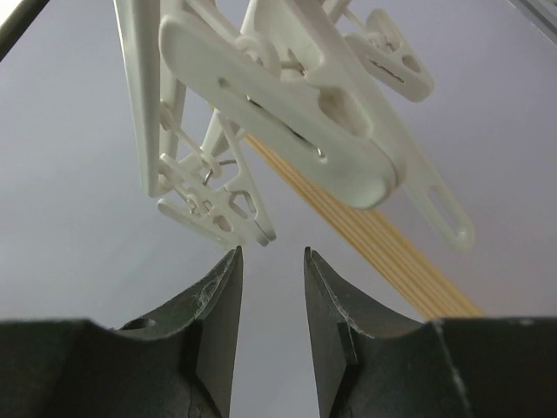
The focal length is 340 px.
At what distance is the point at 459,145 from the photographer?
1.506 ft

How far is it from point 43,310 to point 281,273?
1.268ft

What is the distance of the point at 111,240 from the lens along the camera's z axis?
51.9 cm

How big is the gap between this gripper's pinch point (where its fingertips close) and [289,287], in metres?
0.369

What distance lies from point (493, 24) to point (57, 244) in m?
0.710

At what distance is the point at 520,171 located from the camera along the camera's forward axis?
17.70 inches

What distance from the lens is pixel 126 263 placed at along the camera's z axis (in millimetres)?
516

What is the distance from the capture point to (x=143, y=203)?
20.10 inches

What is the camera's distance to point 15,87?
54.5 cm

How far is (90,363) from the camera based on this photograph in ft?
0.117

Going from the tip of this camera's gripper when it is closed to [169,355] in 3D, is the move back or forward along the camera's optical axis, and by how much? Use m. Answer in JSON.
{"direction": "back", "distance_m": 0.098}

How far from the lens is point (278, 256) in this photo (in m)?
0.503

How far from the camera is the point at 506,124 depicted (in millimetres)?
451

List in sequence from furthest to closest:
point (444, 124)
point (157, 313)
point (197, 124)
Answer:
1. point (197, 124)
2. point (444, 124)
3. point (157, 313)

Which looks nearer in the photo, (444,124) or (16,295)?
(444,124)

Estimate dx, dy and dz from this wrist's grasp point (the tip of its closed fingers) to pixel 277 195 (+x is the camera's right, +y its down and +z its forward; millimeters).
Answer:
(2, -42, 349)

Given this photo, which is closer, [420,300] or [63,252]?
[420,300]

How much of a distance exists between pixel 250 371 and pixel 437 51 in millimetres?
536

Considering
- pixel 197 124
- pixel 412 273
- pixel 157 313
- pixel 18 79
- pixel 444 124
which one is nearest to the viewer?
pixel 157 313

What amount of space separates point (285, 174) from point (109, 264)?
32.6cm

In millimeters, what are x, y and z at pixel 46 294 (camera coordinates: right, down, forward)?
(-365, 135, 534)

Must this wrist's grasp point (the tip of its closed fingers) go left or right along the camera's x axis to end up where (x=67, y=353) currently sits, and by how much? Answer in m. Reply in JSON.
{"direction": "left", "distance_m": 0.019}

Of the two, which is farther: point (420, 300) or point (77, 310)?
point (77, 310)

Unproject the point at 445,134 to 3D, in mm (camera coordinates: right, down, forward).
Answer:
(230, -103, 462)

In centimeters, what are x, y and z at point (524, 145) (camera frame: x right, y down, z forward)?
(33.0, -8.5, 44.8)

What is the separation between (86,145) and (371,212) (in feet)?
1.451

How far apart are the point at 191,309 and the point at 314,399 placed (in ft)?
1.604
